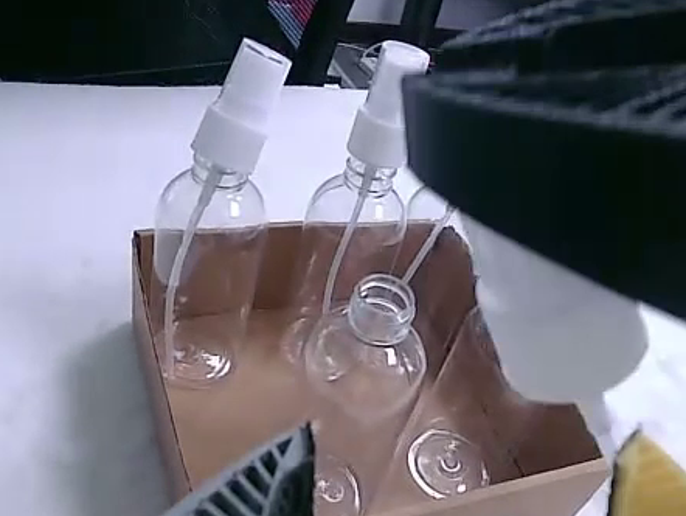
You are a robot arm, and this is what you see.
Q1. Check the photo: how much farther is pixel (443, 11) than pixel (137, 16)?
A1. 197.1 cm.

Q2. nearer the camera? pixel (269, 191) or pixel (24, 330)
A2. Pixel (24, 330).

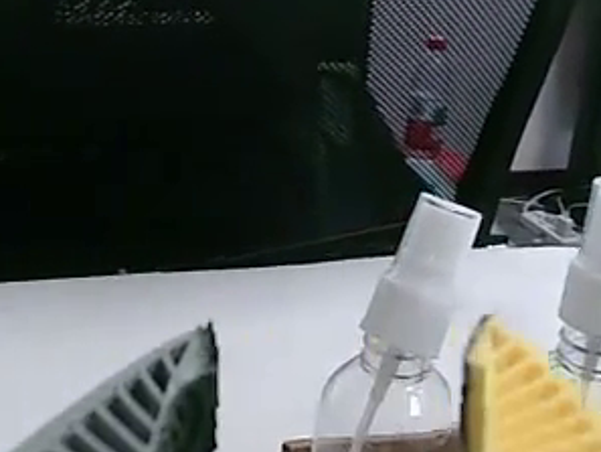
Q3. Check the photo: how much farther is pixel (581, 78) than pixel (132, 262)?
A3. 200.4 cm.

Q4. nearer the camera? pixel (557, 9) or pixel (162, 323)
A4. Pixel (162, 323).

